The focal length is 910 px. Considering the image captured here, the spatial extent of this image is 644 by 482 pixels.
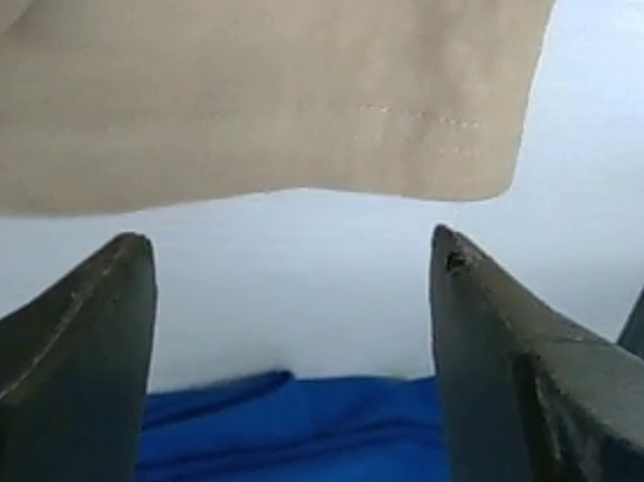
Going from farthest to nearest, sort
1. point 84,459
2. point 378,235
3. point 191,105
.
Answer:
point 378,235 → point 191,105 → point 84,459

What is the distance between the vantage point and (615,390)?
0.086 metres

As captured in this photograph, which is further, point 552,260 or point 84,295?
point 552,260

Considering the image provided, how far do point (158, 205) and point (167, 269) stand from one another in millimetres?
21

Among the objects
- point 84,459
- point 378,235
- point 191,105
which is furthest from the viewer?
point 378,235

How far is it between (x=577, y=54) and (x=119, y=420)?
14.0cm

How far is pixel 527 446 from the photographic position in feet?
0.298

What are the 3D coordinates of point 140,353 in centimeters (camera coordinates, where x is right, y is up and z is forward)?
(-2.8, -1.7, 14.0)

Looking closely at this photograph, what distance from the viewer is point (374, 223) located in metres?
0.231

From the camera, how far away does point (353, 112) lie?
206 mm

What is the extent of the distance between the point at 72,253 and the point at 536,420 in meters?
0.152

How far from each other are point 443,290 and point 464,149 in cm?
8.9

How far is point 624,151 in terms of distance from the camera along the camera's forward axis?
233 millimetres

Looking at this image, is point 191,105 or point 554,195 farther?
point 554,195

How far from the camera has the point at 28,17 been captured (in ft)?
0.571

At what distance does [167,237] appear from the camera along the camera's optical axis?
0.718ft

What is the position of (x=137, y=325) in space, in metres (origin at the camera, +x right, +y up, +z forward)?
(-0.028, -0.012, 0.137)

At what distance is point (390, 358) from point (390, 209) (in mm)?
55

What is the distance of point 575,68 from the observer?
212 millimetres

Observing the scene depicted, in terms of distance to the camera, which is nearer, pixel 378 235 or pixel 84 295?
pixel 84 295

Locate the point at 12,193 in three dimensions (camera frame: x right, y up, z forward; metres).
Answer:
(-0.070, 0.011, 0.201)

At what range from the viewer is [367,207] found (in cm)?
22.7

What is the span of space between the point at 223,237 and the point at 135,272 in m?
0.091
